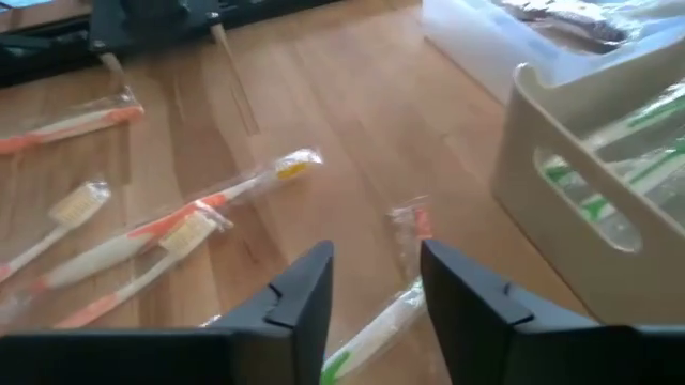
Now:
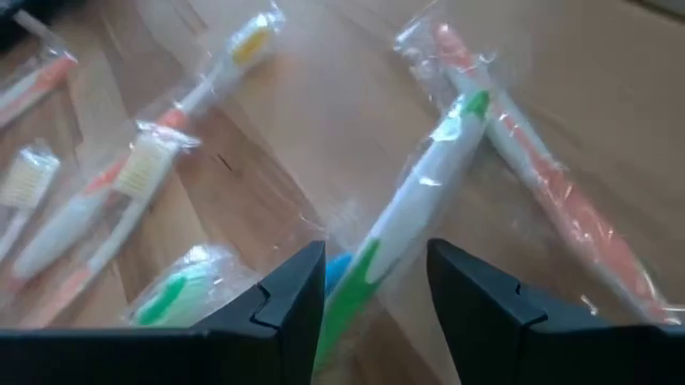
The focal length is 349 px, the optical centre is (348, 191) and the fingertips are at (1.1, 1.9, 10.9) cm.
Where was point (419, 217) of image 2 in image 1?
[378, 346]
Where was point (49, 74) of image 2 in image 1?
[118, 115]
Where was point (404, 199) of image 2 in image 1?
[370, 331]
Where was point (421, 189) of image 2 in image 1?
[383, 328]
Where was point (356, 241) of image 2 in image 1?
[332, 346]
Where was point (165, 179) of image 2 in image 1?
[198, 246]
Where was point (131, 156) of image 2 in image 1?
[180, 222]
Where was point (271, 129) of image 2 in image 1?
[288, 234]
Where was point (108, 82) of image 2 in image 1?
[165, 139]
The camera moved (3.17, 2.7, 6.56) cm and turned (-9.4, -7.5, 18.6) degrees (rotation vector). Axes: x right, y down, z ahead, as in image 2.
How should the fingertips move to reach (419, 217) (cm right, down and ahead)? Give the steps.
Same point in image 1: (378, 346)
Lens distortion: small
Without the rotation = (378, 346) rotated by (9.4, 7.5, -18.6) degrees = (459, 262)
Shift in y = 262 - 217 = 45 px
Pixels from centre = 262 - 191 = 71 px
Depth = (focal length * move down - pixels from centre * move ahead) / shift = (349 * 2.7 - 71 * 6.56) / 45 = (942.3 - 465.76) / 45 = 476.54 / 45 = 10.6 cm
Right of the camera = (x - centre x) * depth / focal length = (419 - 348) * 10.6 / 349 = 2.2 cm
Down from the camera = (y - centre y) * depth / focal length = (217 - 191) * 10.6 / 349 = 0.8 cm
From the fingertips = (right, down, depth) - fingertips = (2.2, 0.8, 10.6) - (1.1, 1.9, 10.9) = (1.1, -1.1, -0.3) cm
If I closed now, would that point be between the fingertips? maybe
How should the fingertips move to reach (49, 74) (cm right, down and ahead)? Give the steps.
Same point in image 1: (118, 115)
Lens distortion: small
Without the rotation = (118, 115) rotated by (9.4, 7.5, -18.6) degrees = (152, 130)
Shift in x = 152 - 49 = 103 px
Pixels from centre = 152 - 348 = -196 px
Depth = (focal length * move right - pixels from centre * move ahead) / shift = (349 * 3.17 - (-196) * 6.56) / 103 = (1106.33 - (-1285.76)) / 103 = 2392.09 / 103 = 23.2 cm
Right of the camera ≈ -20.2 cm
Down from the camera ≈ -8.0 cm
From the fingertips = (right, down, depth) - fingertips = (-20.2, -8.0, 23.2) - (1.1, 1.9, 10.9) = (-21.3, -9.9, 12.3) cm
If I closed now, would that point be between the fingertips? no
